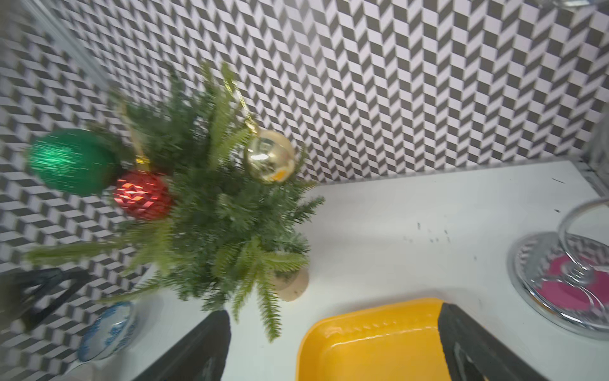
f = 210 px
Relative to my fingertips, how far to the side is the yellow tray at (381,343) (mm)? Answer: 103 right
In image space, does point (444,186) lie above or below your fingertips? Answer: above
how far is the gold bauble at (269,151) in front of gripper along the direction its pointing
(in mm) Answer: 161
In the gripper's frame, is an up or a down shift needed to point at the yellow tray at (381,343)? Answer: down
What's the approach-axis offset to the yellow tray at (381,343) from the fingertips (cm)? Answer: 14.5
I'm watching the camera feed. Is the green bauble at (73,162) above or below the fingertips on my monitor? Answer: above
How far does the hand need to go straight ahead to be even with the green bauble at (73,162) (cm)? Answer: 12.1
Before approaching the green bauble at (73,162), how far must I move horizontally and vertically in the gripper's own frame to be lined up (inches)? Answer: 8.7 left and 1.1 up
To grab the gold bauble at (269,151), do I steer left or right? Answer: left
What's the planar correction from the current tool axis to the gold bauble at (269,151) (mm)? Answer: 51 left and 27 up
